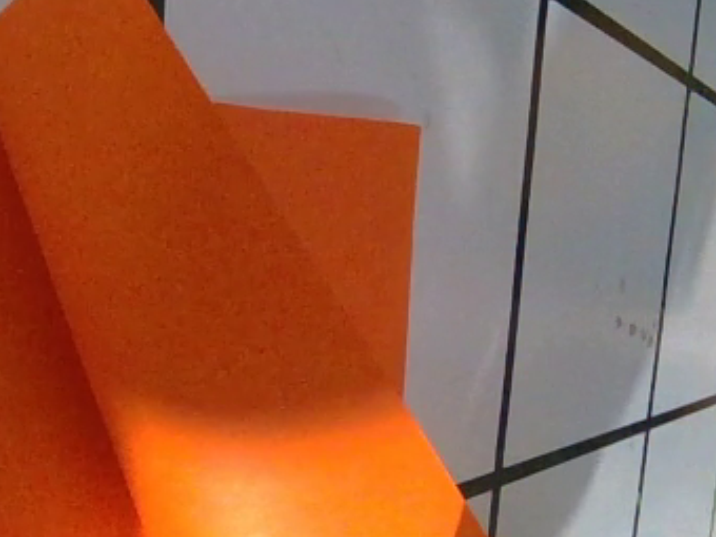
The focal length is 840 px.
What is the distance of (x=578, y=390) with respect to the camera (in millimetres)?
209

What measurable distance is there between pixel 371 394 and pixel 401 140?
6.5 cm

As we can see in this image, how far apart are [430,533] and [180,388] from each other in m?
0.030

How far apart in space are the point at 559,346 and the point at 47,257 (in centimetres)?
14.2

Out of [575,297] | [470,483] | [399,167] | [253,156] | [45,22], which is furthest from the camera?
[575,297]

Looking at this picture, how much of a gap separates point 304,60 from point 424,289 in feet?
0.157

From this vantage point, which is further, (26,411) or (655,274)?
(655,274)

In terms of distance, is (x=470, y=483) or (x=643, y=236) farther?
(x=643, y=236)

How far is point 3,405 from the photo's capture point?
0.079 metres

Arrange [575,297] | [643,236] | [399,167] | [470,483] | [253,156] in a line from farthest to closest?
1. [643,236]
2. [575,297]
3. [470,483]
4. [399,167]
5. [253,156]

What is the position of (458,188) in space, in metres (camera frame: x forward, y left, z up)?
(0.154, -0.017, 0.014)

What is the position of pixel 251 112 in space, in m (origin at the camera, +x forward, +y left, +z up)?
(0.108, 0.014, 0.020)

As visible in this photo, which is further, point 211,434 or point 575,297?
point 575,297

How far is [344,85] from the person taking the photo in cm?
12.4

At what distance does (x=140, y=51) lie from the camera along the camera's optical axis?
0.077 meters

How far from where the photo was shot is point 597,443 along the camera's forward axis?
224 mm

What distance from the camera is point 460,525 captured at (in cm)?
8.6

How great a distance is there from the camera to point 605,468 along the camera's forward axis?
9.08 inches

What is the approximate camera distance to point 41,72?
74 mm

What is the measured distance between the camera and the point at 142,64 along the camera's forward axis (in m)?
0.077

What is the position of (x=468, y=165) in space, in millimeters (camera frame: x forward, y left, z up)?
(156, -19, 18)

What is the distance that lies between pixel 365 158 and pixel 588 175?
0.089 m

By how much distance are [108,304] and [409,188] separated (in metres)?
0.074
